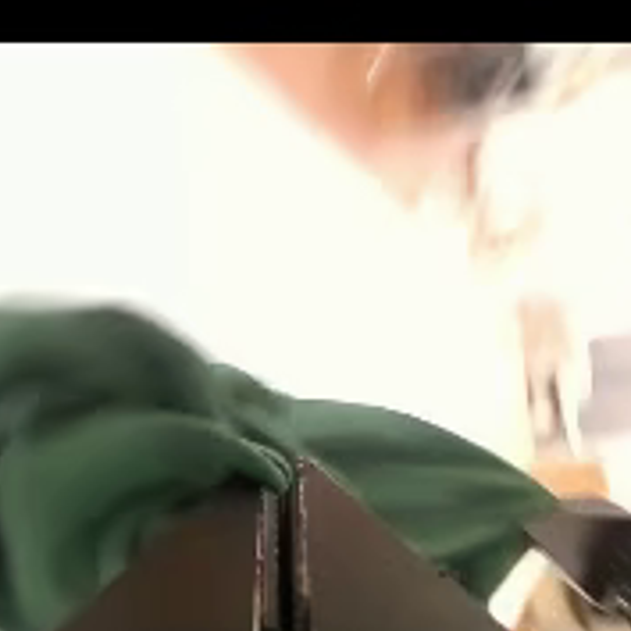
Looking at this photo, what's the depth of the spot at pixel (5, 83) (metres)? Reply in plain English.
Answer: In camera coordinates, the spot at pixel (5, 83) has a depth of 0.500 metres.
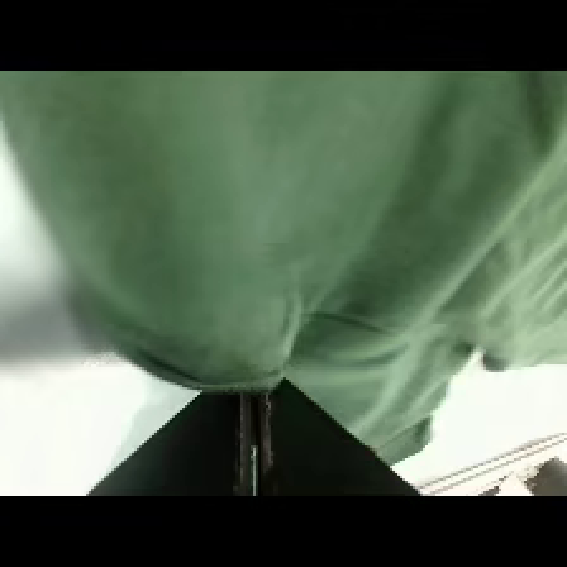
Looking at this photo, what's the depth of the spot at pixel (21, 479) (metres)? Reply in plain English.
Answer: In camera coordinates, the spot at pixel (21, 479) has a depth of 0.159 metres.
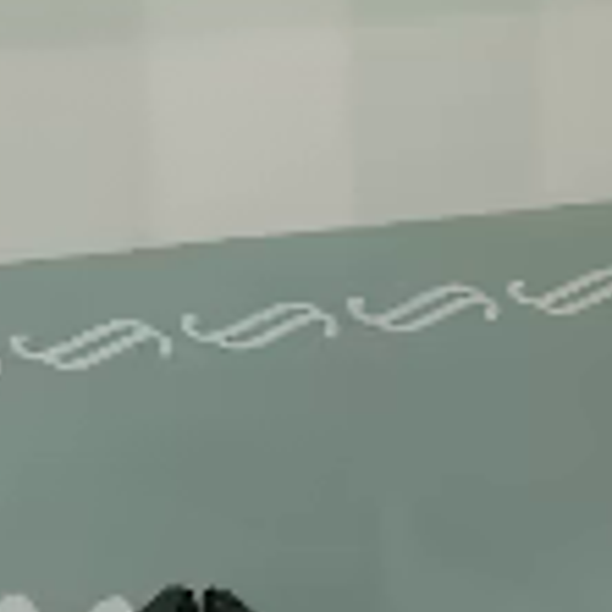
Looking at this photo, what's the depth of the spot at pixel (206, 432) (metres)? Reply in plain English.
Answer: In camera coordinates, the spot at pixel (206, 432) has a depth of 0.282 metres.
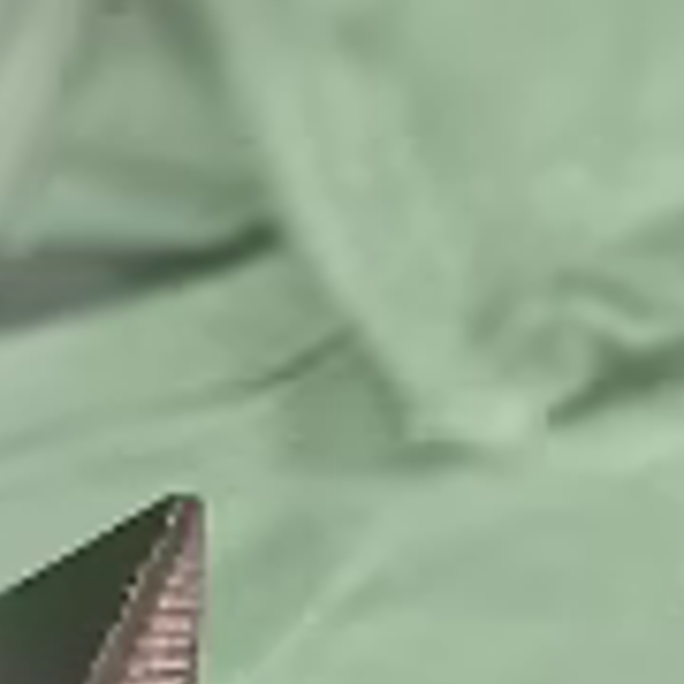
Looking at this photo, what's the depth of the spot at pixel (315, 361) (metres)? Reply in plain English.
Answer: In camera coordinates, the spot at pixel (315, 361) has a depth of 0.257 metres.
